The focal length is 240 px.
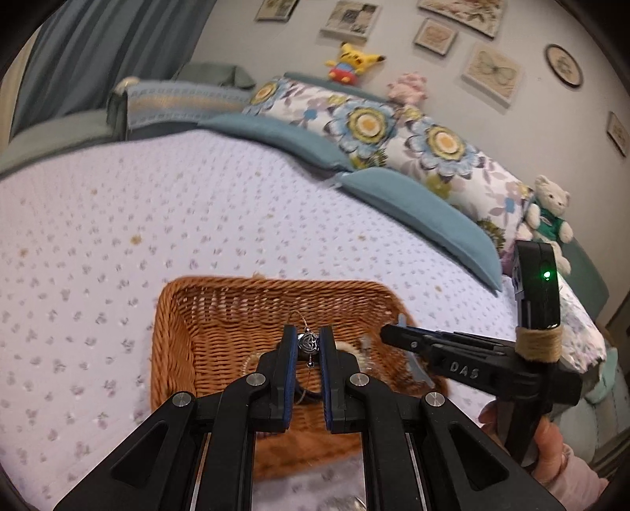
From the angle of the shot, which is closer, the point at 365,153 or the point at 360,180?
the point at 360,180

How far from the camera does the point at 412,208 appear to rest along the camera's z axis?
2.237 feet

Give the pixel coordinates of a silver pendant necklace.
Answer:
[308, 343]

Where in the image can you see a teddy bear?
(549, 212)

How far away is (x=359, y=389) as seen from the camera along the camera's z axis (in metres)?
0.074

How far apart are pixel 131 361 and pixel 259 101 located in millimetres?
1205

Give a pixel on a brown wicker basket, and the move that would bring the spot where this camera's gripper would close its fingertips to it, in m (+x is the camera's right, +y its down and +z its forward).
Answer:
(221, 315), offset (-0.097, 0.016, 0.121)

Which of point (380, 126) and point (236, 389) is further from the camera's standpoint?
point (380, 126)

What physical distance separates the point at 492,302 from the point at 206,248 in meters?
0.740

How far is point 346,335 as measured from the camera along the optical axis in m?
0.306

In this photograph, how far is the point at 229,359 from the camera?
8.96 inches

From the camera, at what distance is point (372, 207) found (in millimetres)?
727

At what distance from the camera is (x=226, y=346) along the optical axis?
0.238 meters

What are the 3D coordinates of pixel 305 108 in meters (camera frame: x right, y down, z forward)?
(-0.018, -0.690, 0.881)

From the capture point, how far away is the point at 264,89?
0.979 meters

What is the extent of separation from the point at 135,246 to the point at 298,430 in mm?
331

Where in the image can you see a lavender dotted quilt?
[158,204]

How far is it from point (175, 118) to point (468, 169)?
1.182m

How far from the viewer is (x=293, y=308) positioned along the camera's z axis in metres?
0.283

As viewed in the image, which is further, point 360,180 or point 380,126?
point 380,126

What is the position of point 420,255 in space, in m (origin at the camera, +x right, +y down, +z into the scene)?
(0.296, -0.035, 0.604)
